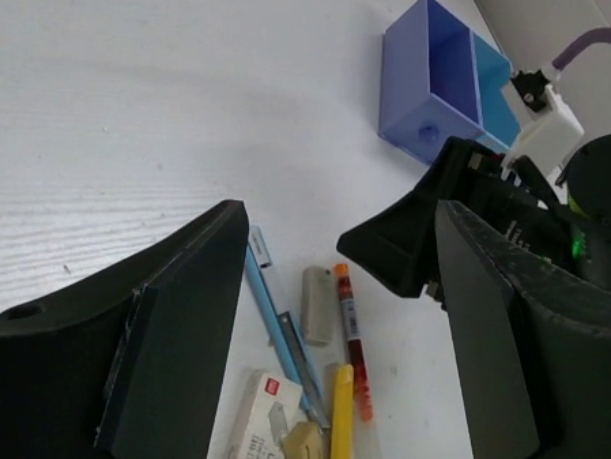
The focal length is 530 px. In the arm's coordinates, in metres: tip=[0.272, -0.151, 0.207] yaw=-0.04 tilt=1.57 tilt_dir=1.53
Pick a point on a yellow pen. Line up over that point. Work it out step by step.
Yellow pen: at (343, 409)
Spot straight below the gripper: (104, 376)
Gap right in the image ~ 0.151 m
Gap up in the image ~ 0.006 m, after correcting for the viewing angle (in raw pixels, the point is below the landing spot)
Image right, in the arm's axes = (cos(yaw), sin(yaw)) = (cos(-0.04), sin(-0.04)) = (0.999, -0.040)
Image up, in the arm's axes = (-sin(yaw), cos(yaw)) = (0.040, 0.999)
Move = gap right * image right + gap up * image up = 0.151 * (0.999, -0.040) + 0.006 * (0.040, 0.999) = (0.151, 0.000) m
Goal = tip + move = (0.272, -0.151) + (0.151, 0.000) = (0.423, -0.151) m
Length of the move = sqrt(0.151**2 + 0.000**2) = 0.151 m
Already lined up (within 0.02 m)? 0.151 >= 0.02, so no
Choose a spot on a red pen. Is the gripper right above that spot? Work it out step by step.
Red pen: at (343, 274)
Spot straight below the gripper: (104, 376)
Gap right in the image ~ 0.148 m
Gap up in the image ~ 0.101 m
Image right, in the arm's axes = (cos(yaw), sin(yaw)) = (cos(-0.04), sin(-0.04)) = (0.999, -0.040)
Image up, in the arm's axes = (-sin(yaw), cos(yaw)) = (0.040, 0.999)
Move = gap right * image right + gap up * image up = 0.148 * (0.999, -0.040) + 0.101 * (0.040, 0.999) = (0.152, 0.095) m
Goal = tip + move = (0.272, -0.151) + (0.152, 0.095) = (0.424, -0.056) m
Length of the move = sqrt(0.152**2 + 0.095**2) = 0.179 m
Lined up (within 0.02 m)? 0.179 >= 0.02, so no
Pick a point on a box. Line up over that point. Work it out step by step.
Box: at (267, 417)
Spot straight below the gripper: (104, 376)
Gap right in the image ~ 0.090 m
Gap up in the image ~ -0.008 m
Image right, in the arm's axes = (cos(yaw), sin(yaw)) = (cos(-0.04), sin(-0.04)) = (0.999, -0.040)
Image up, in the arm's axes = (-sin(yaw), cos(yaw)) = (0.040, 0.999)
Move = gap right * image right + gap up * image up = 0.090 * (0.999, -0.040) + (-0.008) * (0.040, 0.999) = (0.090, -0.012) m
Goal = tip + move = (0.272, -0.151) + (0.090, -0.012) = (0.362, -0.163) m
Length of the move = sqrt(0.090**2 + (-0.012)**2) = 0.091 m
Already lined up (within 0.02 m)? 0.091 >= 0.02, so no
